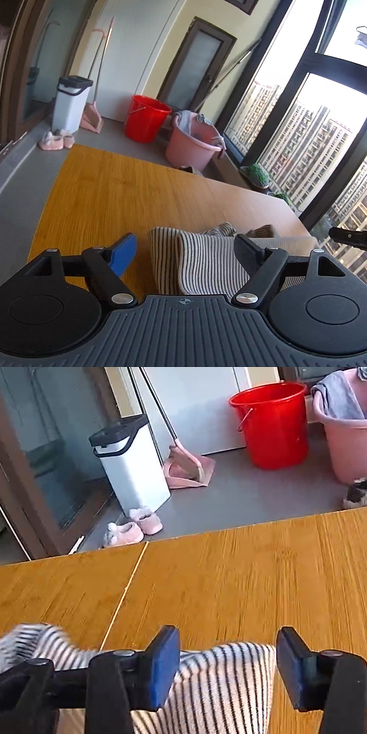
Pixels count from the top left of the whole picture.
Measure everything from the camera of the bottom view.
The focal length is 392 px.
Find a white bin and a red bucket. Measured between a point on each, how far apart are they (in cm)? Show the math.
White bin: at (133, 464), depth ≈ 150.6 cm
Red bucket: at (269, 424), depth ≈ 154.9 cm
Difference across the image ≈ 57.4 cm
Depth difference = 154.9 − 150.6 = 4.3 cm
Straight-line distance = √(difference across the image² + depth difference²) = √(57.4² + 4.3²) = 57.6 cm
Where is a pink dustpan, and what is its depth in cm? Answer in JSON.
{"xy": [186, 466], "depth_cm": 176.3}
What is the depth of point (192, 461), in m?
1.722
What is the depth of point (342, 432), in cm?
129.2
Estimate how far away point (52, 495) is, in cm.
146.2
